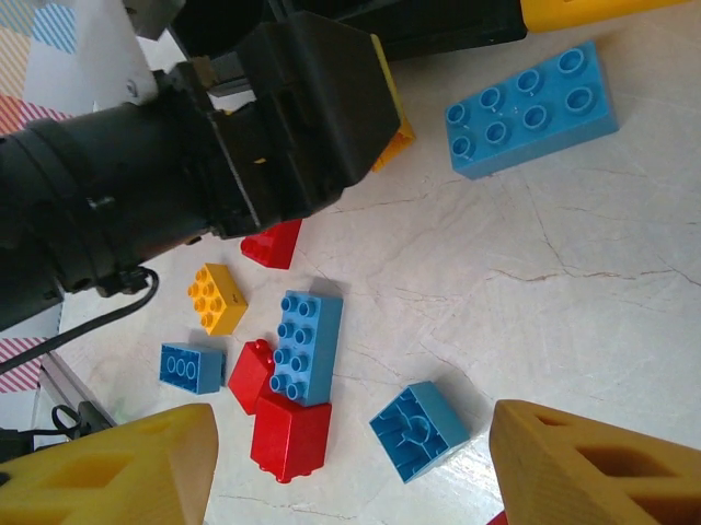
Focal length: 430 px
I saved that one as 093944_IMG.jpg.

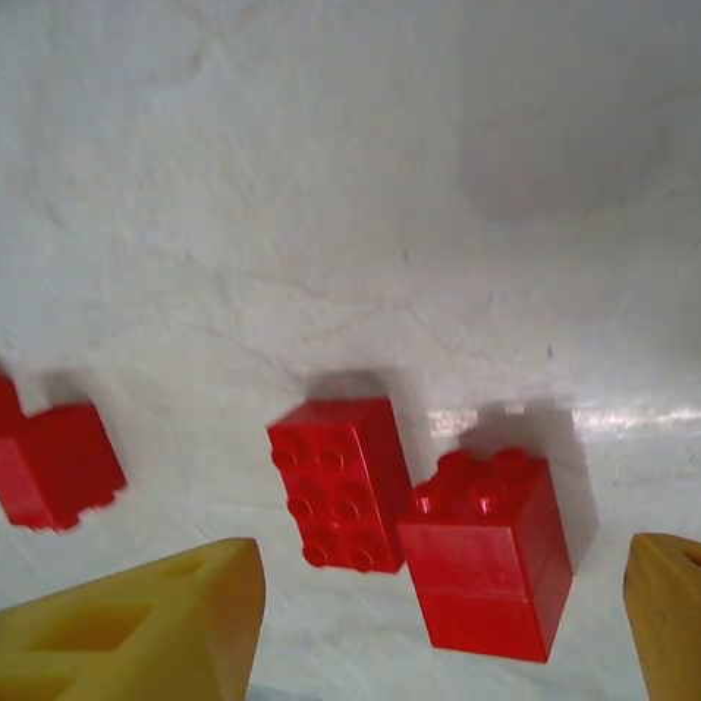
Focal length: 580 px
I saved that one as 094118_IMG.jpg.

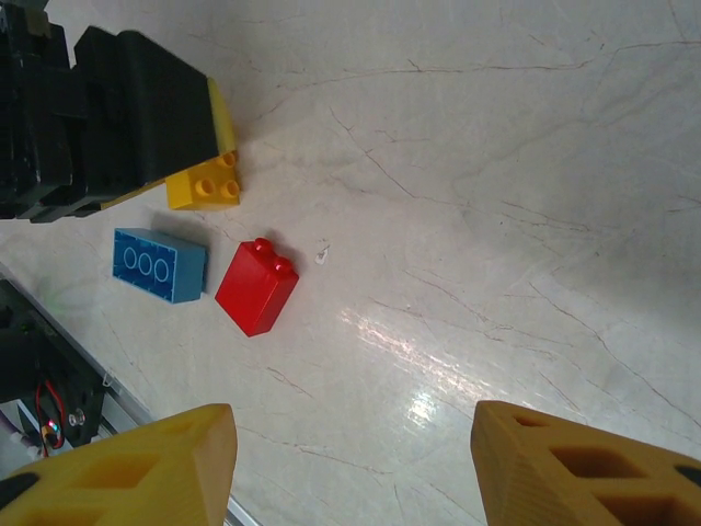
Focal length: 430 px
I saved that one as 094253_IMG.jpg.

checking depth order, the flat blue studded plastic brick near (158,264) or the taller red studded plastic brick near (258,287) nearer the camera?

the taller red studded plastic brick

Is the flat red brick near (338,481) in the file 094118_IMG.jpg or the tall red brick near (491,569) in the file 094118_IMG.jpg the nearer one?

the tall red brick

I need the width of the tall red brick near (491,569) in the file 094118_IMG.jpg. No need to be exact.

4 cm

